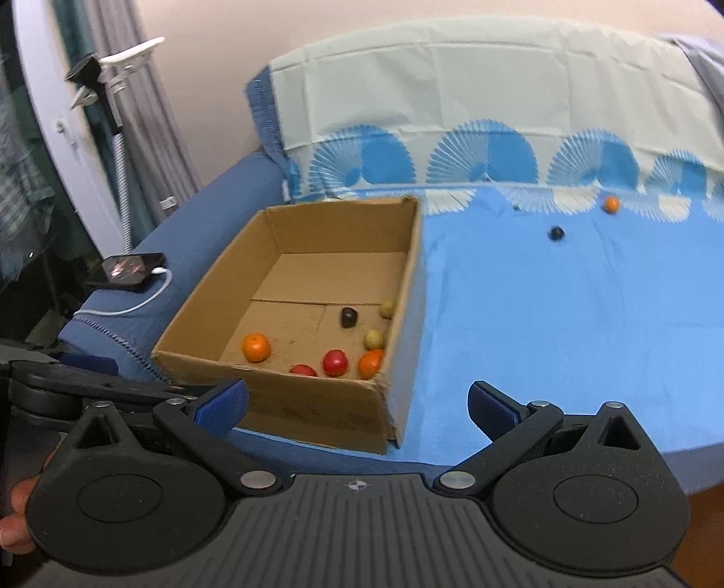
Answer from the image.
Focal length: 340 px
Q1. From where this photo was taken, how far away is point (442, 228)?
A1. It's roughly 64.0 cm from the lens.

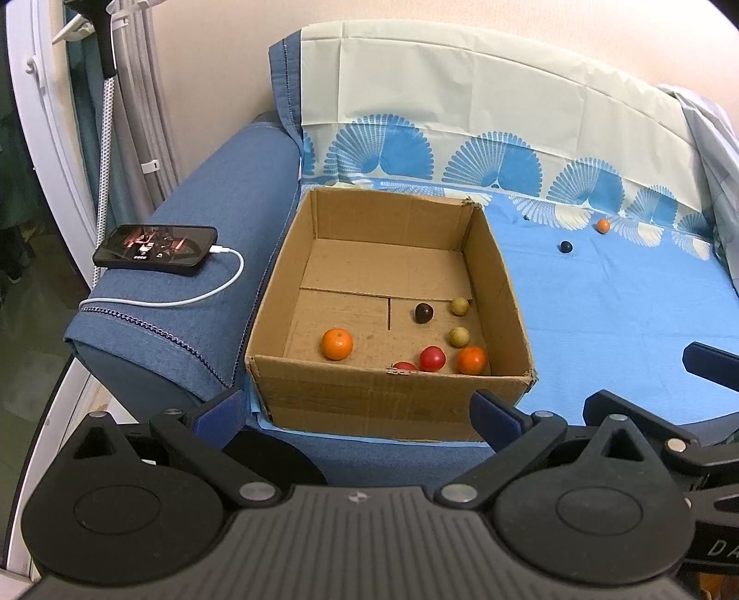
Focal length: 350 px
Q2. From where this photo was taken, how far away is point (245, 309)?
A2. It's roughly 40.8 cm from the lens.

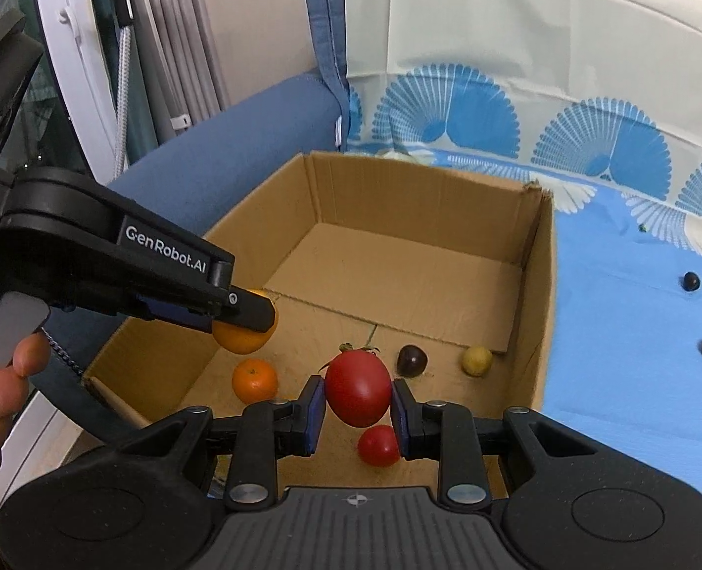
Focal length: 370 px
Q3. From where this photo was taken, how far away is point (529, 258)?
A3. It's roughly 35.6 cm from the lens.

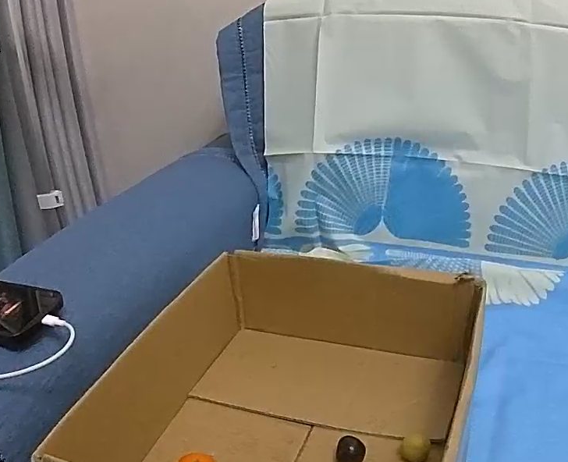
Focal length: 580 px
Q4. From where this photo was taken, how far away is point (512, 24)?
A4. It's roughly 75.1 cm from the lens.

